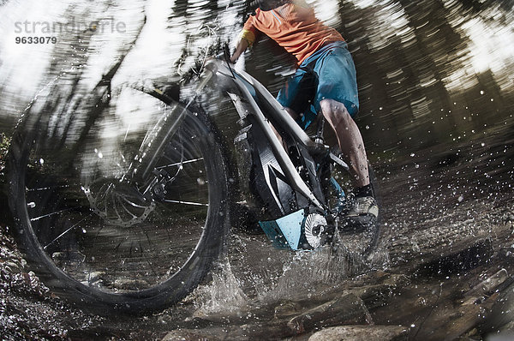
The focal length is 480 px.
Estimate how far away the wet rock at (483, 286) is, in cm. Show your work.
Edges: (461, 304), (508, 273)
True size: about 22.9 cm
Size in the image = sqrt((508 - 461)^2 + (304 - 273)^2) = 56 px
Depth = focal length * true size / size in the image = 480 * 22.9 / 56 = 196.3 cm
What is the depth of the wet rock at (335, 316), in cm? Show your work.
Edges: (287, 323), (369, 311)
True size: about 32.0 cm
Size in the image = sqrt((369 - 287)^2 + (323 - 311)^2) = 83 px
Depth = focal length * true size / size in the image = 480 * 32.0 / 83 = 185.1 cm
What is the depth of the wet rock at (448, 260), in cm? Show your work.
Edges: (415, 275), (492, 246)
True size: about 32.1 cm
Size in the image = sqrt((492 - 415)^2 + (275 - 246)^2) = 82 px
Depth = focal length * true size / size in the image = 480 * 32.1 / 82 = 187.9 cm
